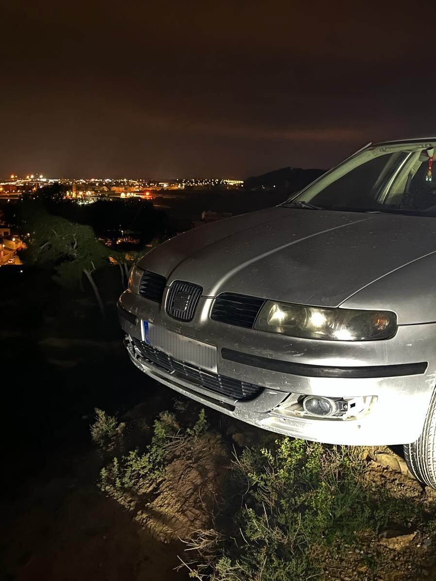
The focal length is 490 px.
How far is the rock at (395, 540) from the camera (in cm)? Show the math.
Endpoints: (379, 541), (415, 536)
Physical span ≈ 17.3 cm
Span in the image = √((415 - 379)² + (541 - 536)²) = 36 px
Depth = focal length × physical span / span in the image = 490 × 17.3 / 36 = 235.5 cm
